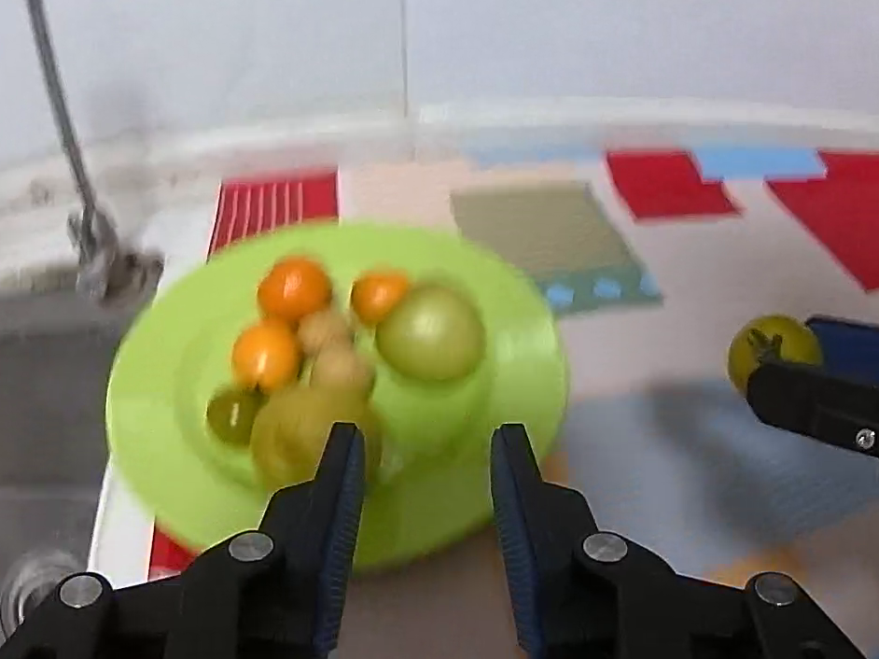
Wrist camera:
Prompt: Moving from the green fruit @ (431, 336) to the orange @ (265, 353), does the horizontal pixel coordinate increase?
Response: no

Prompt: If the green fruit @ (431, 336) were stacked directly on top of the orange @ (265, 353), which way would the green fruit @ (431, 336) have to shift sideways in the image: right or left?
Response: left

